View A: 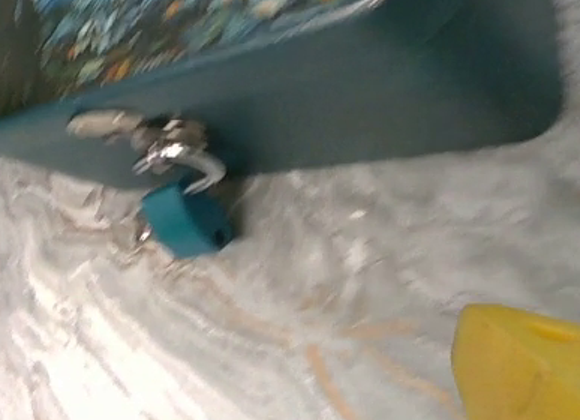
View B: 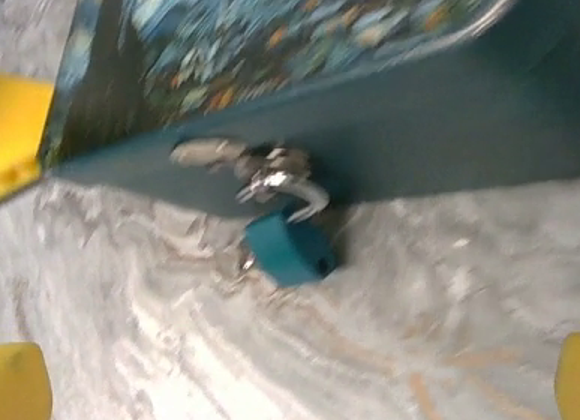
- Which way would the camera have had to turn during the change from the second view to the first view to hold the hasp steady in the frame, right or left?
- left
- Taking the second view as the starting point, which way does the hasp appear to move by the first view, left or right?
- left
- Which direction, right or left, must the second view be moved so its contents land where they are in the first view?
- left
